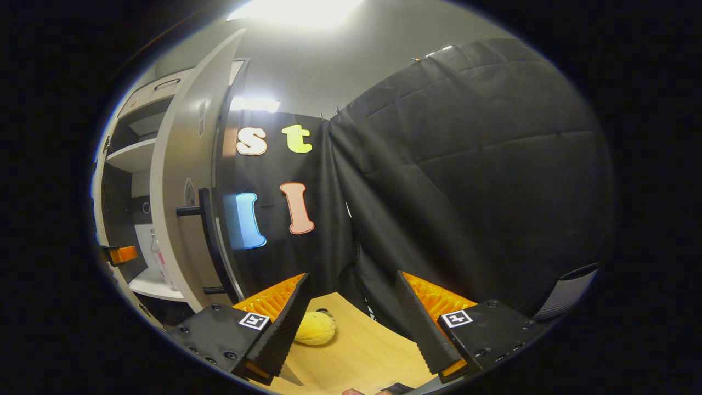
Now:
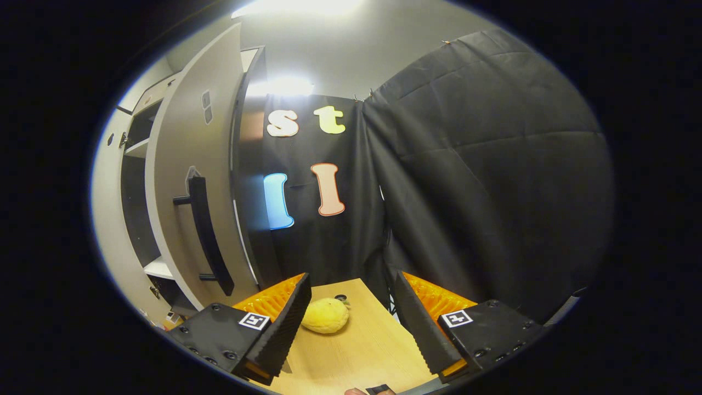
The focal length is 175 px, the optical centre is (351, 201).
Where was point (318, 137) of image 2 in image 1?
[286, 156]
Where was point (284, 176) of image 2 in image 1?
[254, 196]
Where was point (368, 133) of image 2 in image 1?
[333, 152]
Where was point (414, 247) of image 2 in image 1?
[385, 259]
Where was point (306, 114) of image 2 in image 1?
[275, 132]
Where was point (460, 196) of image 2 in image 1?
[425, 207]
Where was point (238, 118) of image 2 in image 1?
[221, 132]
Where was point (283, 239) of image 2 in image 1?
[257, 258]
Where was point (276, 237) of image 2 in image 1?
[251, 256]
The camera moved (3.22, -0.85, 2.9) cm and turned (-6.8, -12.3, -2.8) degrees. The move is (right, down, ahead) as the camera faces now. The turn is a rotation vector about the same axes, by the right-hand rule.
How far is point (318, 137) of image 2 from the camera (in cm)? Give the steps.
Same point in image 1: (286, 156)
Lens distortion: too large to triangulate
Depth by eye ≈ 96.5 cm
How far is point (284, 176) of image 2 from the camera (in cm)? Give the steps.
Same point in image 1: (254, 196)
Lens distortion: too large to triangulate
Depth by eye ≈ 80.3 cm
